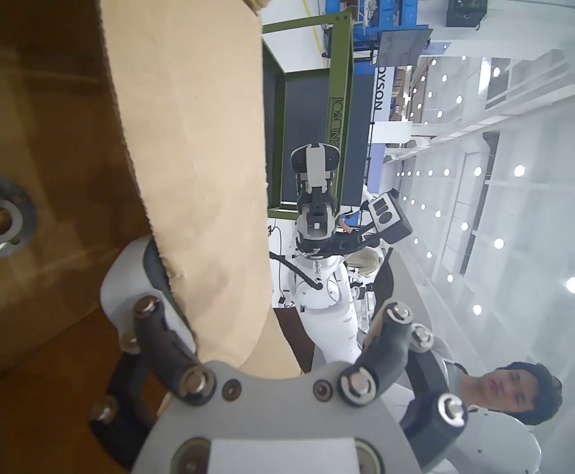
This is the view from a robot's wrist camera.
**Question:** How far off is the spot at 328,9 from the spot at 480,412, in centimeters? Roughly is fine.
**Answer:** about 520cm

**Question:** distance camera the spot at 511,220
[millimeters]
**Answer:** about 3545mm

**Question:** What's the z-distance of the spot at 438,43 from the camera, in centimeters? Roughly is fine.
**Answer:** about 341cm

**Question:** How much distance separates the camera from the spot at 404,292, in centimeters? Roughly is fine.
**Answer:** about 9cm

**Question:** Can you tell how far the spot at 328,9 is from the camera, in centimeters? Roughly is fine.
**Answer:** about 336cm

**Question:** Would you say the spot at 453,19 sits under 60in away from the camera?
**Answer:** nope

